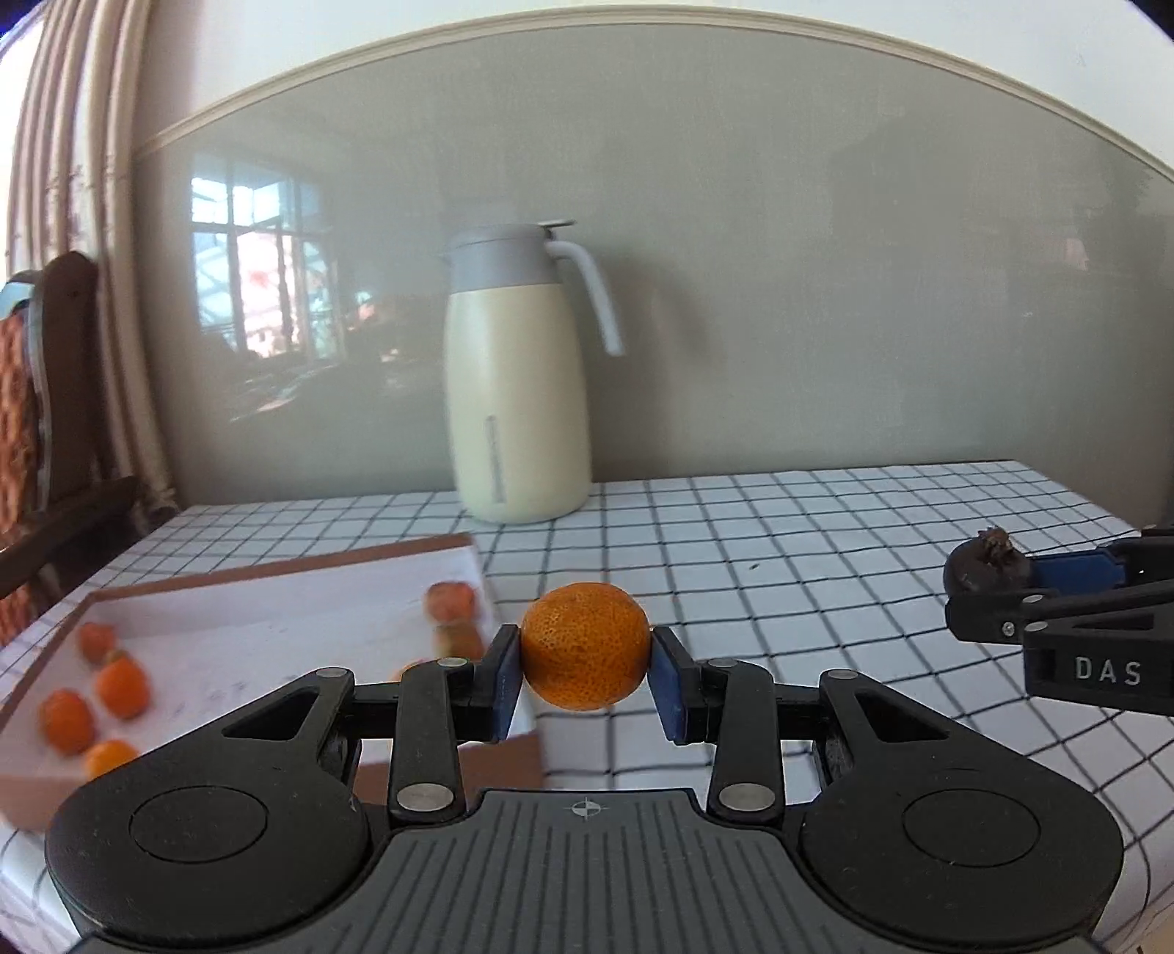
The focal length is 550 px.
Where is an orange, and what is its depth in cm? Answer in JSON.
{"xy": [585, 646], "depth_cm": 13.5}
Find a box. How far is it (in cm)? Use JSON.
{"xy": [243, 573], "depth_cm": 34.2}
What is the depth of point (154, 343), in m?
0.584
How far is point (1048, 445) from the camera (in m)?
0.602
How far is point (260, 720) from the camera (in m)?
0.075
